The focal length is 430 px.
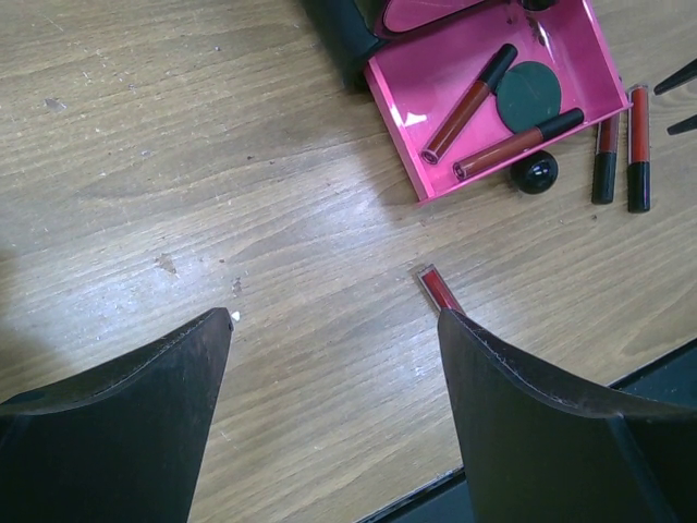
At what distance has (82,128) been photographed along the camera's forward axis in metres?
0.253

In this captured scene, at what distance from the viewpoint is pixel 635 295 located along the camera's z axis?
0.326m

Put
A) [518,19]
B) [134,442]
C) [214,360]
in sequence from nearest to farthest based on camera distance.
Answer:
[134,442]
[214,360]
[518,19]

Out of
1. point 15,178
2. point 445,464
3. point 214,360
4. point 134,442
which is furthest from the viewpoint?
point 445,464

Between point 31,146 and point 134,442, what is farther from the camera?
point 31,146

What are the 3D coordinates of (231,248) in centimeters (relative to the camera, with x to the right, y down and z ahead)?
(-7.4, -1.1, 26.4)

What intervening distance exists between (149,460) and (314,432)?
0.595 ft

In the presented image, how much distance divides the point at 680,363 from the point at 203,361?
0.366 meters

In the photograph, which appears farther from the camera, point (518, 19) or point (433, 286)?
point (518, 19)

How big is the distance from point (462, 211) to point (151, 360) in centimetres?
24.6

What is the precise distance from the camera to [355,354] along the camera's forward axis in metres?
0.274

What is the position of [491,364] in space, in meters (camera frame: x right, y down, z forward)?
(0.032, 0.022, 0.096)

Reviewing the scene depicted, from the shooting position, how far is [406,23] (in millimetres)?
223

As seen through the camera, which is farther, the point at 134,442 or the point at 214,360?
the point at 214,360

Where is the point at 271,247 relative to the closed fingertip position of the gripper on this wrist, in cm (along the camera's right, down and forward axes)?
(-4.4, -3.1, 12.0)

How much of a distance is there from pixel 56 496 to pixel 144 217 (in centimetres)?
21.6

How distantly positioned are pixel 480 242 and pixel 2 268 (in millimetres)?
295

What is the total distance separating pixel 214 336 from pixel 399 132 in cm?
17.4

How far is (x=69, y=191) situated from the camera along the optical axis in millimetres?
248

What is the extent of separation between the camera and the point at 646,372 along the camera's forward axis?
0.322 metres

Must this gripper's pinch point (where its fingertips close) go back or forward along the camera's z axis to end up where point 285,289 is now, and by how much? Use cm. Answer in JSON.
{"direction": "forward", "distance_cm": 12.0}

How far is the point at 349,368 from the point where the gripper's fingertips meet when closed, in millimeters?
131

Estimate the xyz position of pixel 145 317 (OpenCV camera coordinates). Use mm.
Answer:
(-121, 30, 249)

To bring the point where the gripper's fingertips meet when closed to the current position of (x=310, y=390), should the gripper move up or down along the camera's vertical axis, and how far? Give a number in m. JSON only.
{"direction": "down", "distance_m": 0.058}

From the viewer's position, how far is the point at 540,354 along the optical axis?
303mm

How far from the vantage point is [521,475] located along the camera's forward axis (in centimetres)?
8.0

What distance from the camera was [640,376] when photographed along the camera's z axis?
0.321 meters
